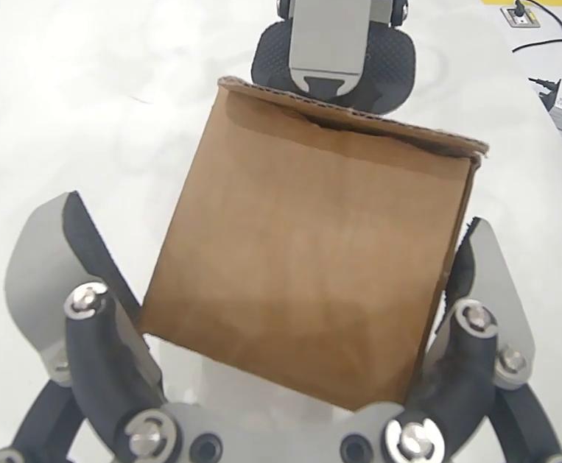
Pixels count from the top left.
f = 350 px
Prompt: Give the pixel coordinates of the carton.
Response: (312,241)

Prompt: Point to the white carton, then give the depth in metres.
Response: Not in the image

